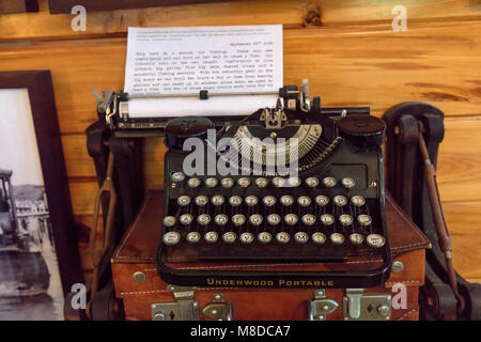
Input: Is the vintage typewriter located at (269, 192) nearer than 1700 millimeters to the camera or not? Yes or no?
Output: yes
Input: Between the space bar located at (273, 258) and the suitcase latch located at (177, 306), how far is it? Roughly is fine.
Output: 150 millimeters
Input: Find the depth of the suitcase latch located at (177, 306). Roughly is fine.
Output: 891 millimeters
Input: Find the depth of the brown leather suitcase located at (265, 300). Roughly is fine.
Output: 890 millimeters
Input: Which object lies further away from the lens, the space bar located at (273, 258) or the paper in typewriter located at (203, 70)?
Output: the paper in typewriter
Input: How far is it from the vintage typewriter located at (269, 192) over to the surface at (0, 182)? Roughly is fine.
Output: 448 millimeters
